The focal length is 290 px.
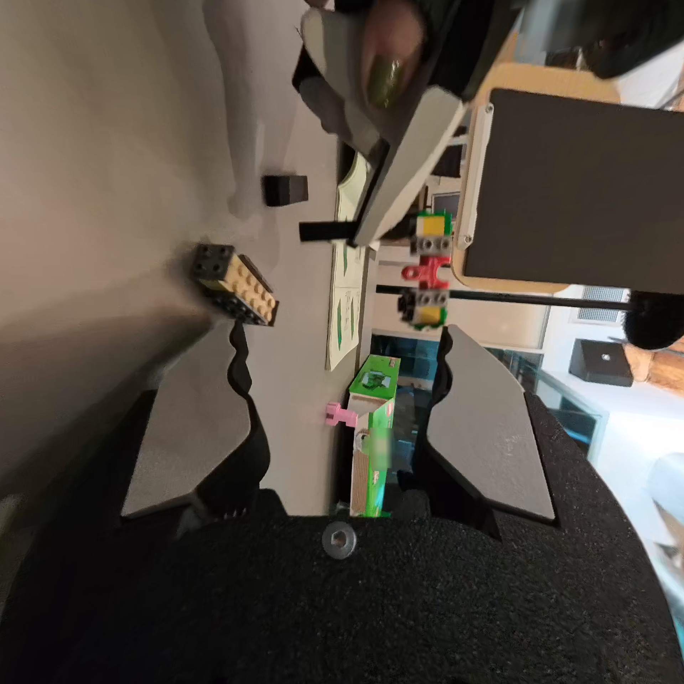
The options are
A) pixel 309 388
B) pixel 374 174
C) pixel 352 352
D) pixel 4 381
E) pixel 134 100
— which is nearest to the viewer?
pixel 4 381

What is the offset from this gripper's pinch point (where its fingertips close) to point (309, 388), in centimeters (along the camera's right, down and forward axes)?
(-3.3, 5.5, 14.2)

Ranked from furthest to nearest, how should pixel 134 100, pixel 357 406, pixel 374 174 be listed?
pixel 357 406, pixel 374 174, pixel 134 100

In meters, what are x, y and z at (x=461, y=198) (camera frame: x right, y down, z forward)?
(0.200, -0.240, 0.480)

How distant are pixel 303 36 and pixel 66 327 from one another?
0.381 ft

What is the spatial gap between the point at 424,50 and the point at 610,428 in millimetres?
3427

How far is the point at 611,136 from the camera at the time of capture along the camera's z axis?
1.532 feet

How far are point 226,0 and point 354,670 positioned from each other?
0.207m

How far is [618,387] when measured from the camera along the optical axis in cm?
308.2

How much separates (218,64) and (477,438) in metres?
0.170

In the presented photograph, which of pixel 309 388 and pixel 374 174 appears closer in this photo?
pixel 374 174

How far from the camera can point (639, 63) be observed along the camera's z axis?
131mm

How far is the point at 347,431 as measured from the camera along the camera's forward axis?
489 mm

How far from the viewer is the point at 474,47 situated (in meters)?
0.086

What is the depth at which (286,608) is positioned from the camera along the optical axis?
4.2 cm

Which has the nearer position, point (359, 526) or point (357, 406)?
point (359, 526)

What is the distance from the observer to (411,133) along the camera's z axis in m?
0.096

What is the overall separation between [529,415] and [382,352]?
4.728m

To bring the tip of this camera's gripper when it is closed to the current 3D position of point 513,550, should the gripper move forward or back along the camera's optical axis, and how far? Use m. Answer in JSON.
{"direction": "back", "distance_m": 0.092}

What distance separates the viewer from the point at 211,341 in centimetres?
10.7

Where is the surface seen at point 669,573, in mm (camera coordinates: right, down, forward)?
(2469, 1739, 2160)

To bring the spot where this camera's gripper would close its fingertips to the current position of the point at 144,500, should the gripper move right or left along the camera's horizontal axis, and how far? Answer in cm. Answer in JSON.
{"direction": "left", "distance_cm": 4.0}

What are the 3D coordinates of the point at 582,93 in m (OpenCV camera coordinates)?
(0.379, -0.391, 0.452)

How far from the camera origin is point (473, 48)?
0.086m

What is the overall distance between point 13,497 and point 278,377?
0.147 m

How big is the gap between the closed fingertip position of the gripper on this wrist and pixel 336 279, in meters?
0.192

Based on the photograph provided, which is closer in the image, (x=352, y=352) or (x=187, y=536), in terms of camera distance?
(x=187, y=536)
